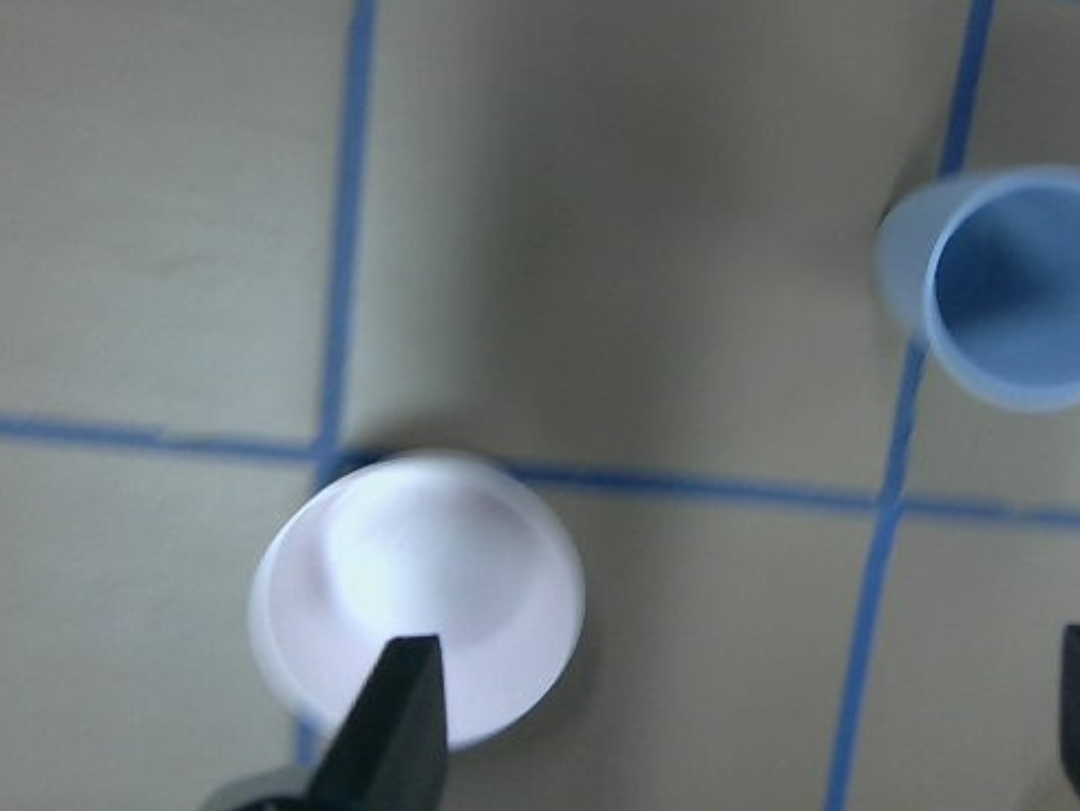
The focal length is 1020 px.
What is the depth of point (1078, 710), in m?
0.14
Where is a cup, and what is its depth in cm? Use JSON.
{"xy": [1021, 272], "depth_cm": 41.7}
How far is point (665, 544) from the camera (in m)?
0.45
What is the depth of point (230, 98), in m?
0.39
